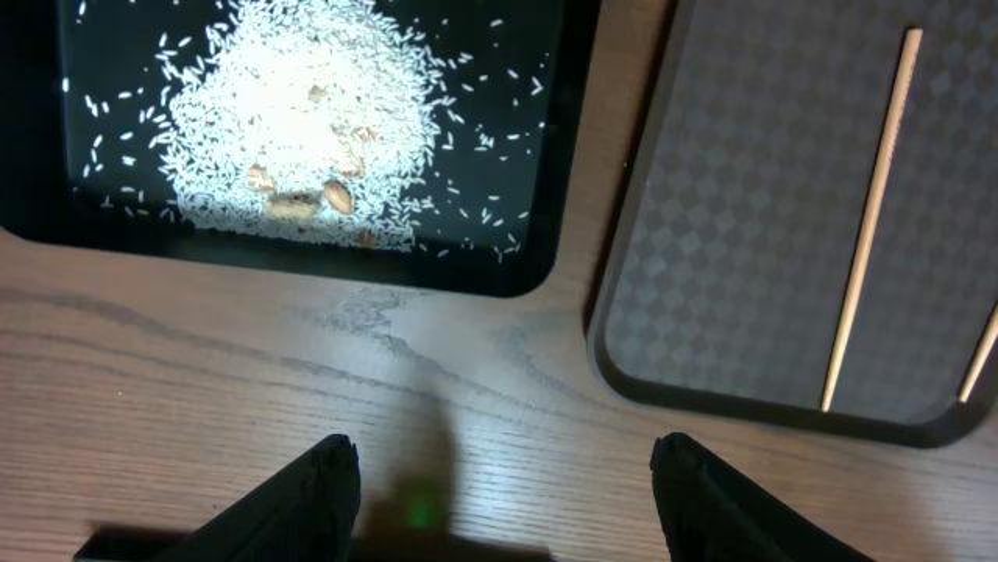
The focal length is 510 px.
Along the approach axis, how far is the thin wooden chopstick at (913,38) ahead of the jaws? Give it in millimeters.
around 256 millimeters
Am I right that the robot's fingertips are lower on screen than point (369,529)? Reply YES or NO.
NO
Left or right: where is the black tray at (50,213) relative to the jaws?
left
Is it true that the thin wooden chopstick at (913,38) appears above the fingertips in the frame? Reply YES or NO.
YES
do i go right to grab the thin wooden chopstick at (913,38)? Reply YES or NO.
YES
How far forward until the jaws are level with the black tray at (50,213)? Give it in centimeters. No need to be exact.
around 17 centimeters
